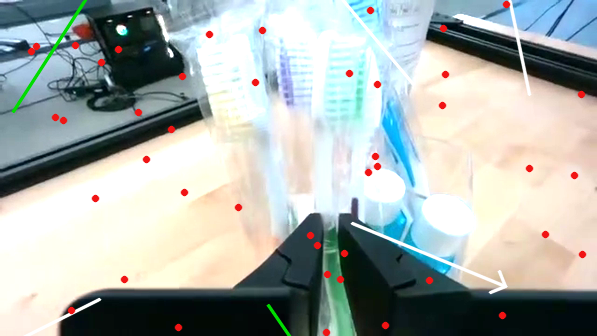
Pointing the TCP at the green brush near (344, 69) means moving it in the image up.
